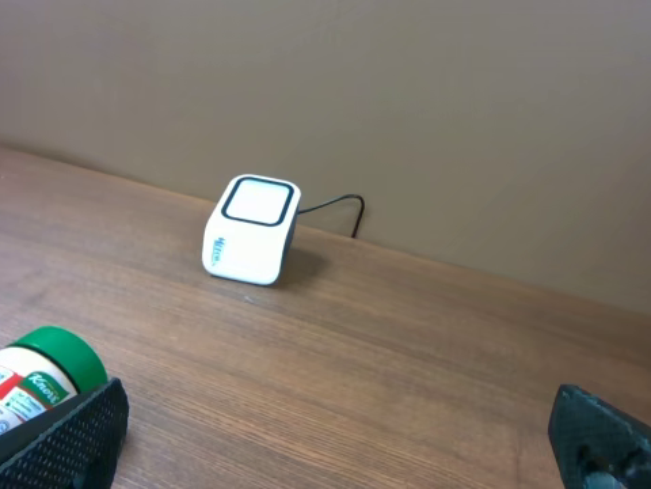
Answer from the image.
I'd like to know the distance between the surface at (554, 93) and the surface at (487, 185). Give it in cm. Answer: roughly 13.3 centimeters
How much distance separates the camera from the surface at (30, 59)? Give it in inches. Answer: 28.1 inches, roughly.
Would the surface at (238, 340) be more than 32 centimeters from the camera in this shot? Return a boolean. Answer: True
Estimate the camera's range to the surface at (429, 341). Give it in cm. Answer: Somewhere near 44.9 centimeters.
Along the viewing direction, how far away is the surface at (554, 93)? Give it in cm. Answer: 50.9 centimeters.
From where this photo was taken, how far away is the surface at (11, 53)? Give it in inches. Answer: About 28.4 inches.
